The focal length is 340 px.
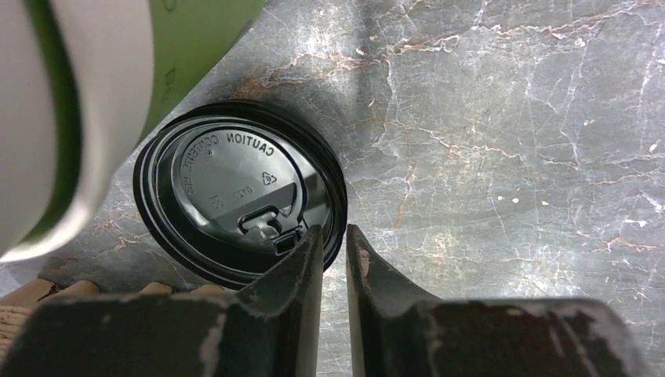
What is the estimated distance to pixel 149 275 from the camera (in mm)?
245

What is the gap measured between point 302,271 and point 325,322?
174 mm

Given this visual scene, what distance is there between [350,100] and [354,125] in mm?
12

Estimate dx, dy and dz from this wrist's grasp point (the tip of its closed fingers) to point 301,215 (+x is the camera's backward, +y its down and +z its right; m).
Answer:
(-0.013, -0.006, -0.016)

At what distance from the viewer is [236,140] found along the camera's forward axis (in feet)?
0.473

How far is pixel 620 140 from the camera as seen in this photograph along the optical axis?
13.9cm

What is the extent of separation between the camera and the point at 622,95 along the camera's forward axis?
0.129 m

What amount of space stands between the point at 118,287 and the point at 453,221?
10.01 inches

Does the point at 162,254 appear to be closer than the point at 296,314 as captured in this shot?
No

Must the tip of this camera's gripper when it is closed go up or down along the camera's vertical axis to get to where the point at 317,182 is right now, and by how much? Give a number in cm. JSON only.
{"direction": "up", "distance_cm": 2.2}

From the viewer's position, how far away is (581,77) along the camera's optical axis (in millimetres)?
128

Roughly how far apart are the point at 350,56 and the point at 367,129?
33 mm

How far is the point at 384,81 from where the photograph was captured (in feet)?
0.457

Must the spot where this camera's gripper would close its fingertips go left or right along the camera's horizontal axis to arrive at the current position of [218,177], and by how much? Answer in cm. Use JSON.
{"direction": "left", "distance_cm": 5.3}

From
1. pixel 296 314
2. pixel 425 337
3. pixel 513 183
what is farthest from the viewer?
pixel 513 183

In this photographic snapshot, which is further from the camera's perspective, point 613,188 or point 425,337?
point 613,188

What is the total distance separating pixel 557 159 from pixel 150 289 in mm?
263

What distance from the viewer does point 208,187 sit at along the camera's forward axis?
160mm

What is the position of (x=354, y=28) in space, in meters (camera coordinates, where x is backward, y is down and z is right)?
(-0.129, -0.061, 0.006)

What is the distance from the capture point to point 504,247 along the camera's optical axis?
183 mm

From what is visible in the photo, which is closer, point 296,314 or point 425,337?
point 425,337

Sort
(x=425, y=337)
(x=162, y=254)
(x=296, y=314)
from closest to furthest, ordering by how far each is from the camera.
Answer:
(x=425, y=337) < (x=296, y=314) < (x=162, y=254)

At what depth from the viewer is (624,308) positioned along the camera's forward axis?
197mm

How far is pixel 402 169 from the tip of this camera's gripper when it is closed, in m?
0.045

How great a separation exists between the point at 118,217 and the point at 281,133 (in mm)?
143

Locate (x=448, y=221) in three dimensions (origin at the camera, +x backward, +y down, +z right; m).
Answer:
(-0.177, 0.017, 0.058)

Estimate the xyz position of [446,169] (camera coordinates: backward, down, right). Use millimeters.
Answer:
(-159, -10, 51)
